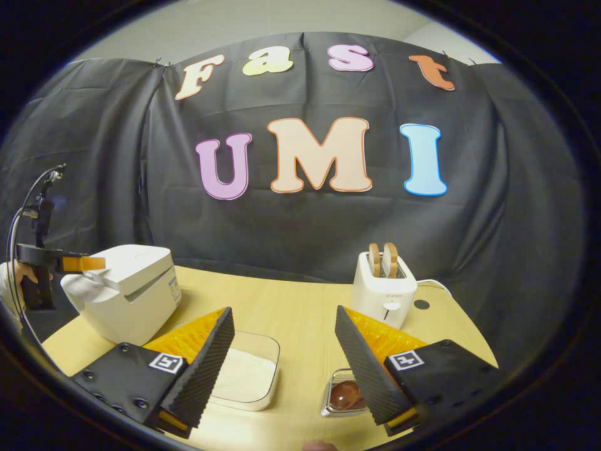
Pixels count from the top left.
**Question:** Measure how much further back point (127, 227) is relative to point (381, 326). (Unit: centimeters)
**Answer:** 54.1 centimeters

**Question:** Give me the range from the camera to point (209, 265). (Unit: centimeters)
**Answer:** 85.6 centimeters

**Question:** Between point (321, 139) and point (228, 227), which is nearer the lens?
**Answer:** point (321, 139)

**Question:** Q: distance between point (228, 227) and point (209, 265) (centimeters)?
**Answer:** 25.2 centimeters

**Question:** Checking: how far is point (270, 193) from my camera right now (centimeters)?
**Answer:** 72.3 centimeters

